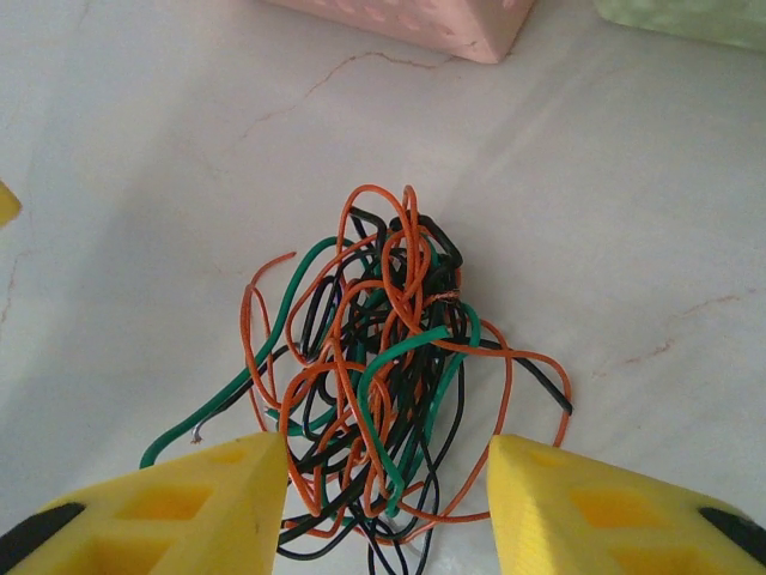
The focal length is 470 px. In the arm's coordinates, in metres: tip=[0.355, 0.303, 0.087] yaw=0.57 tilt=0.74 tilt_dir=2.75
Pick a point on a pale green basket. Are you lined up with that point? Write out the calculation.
Pale green basket: pixel (735, 23)
Going straight down, the gripper lands at: (484, 411)
Gap right in the picture ≈ 0.072 m
Gap up in the picture ≈ 0.103 m
Picture right, in the arm's axes = (cos(yaw), sin(yaw)) = (cos(0.57), sin(0.57)) = (0.842, 0.540)
Picture up, in the arm's axes = (-sin(yaw), cos(yaw)) = (-0.540, 0.842)
Move = gap right × picture right + gap up × picture up = 0.072 × (0.842, 0.540) + 0.103 × (-0.540, 0.842) = (0.005, 0.126) m
Goal = tip + move = (0.355, 0.303) + (0.005, 0.126) = (0.360, 0.429) m
Length of the move = √(0.005² + 0.126²) = 0.126 m
Lined up (within 0.02 m)? 0.126 ≥ 0.02, so no
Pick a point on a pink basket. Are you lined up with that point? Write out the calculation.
Pink basket: pixel (476, 30)
Going straight down, the gripper lands at: (484, 411)
Gap right in the picture ≈ 0.008 m
Gap up in the picture ≈ 0.115 m
Picture right, in the arm's axes = (cos(yaw), sin(yaw)) = (cos(0.57), sin(0.57)) = (0.842, 0.540)
Picture up, in the arm's axes = (-sin(yaw), cos(yaw)) = (-0.540, 0.842)
Move = gap right × picture right + gap up × picture up = 0.008 × (0.842, 0.540) + 0.115 × (-0.540, 0.842) = (-0.055, 0.101) m
Goal = tip + move = (0.355, 0.303) + (-0.055, 0.101) = (0.300, 0.404) m
Length of the move = √((-0.055)² + 0.101²) = 0.115 m
Lined up (within 0.02 m)? 0.115 ≥ 0.02, so no
